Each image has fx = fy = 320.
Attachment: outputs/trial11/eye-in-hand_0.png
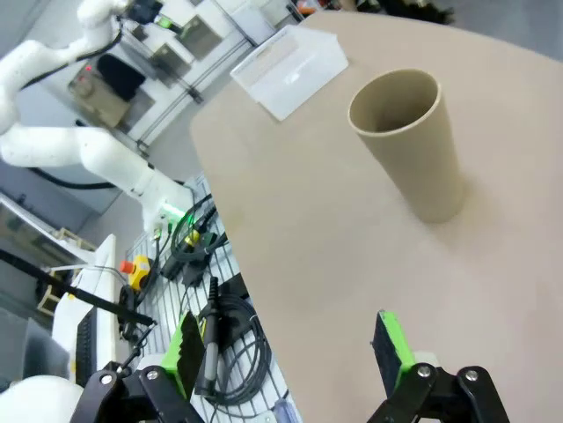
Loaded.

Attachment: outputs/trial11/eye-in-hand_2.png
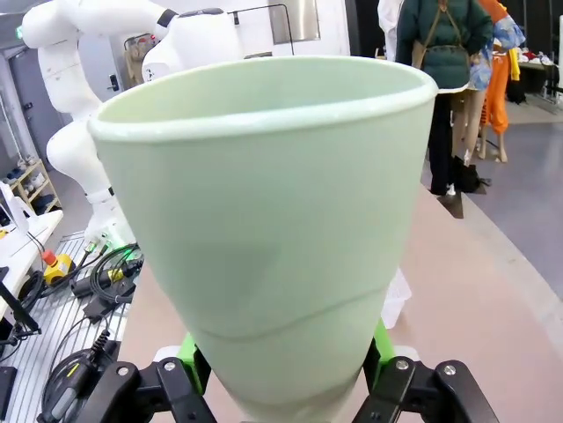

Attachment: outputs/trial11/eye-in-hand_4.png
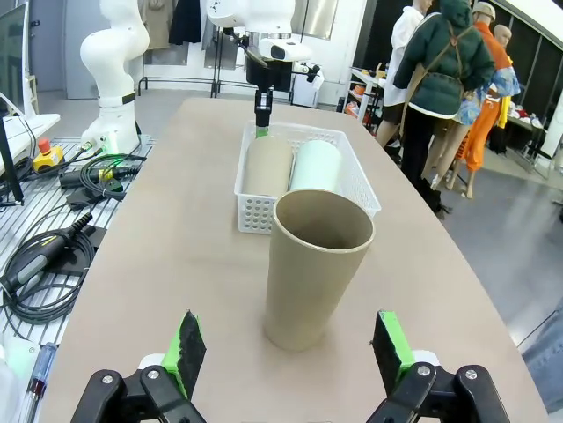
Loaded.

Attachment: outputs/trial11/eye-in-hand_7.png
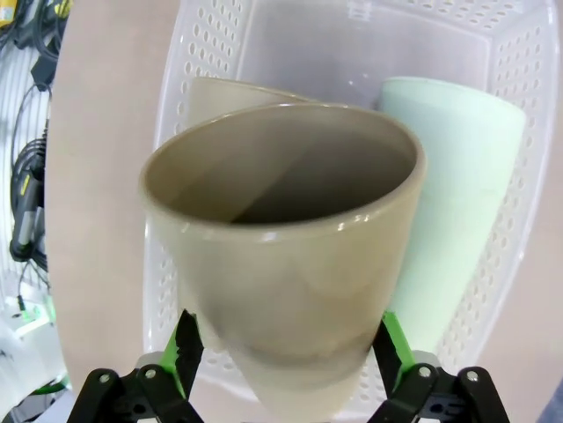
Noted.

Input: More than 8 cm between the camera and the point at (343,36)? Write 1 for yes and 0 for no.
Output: 1
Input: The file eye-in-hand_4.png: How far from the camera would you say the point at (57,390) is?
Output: about 23.3 cm
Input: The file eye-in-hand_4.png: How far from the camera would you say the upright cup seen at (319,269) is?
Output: about 24.2 cm
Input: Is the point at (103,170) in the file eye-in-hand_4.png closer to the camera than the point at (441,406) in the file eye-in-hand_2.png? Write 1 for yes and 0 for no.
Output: 0
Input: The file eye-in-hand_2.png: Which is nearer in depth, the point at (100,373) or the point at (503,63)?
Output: the point at (100,373)
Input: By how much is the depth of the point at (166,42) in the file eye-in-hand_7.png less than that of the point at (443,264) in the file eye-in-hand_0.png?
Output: 8.2 cm
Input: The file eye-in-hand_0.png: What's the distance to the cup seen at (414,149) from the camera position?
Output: about 23.9 cm
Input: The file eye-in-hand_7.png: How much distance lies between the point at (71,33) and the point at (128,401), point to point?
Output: about 33.8 cm
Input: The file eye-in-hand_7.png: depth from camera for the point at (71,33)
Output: about 23.5 cm
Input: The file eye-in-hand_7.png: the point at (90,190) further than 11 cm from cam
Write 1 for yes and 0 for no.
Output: 1
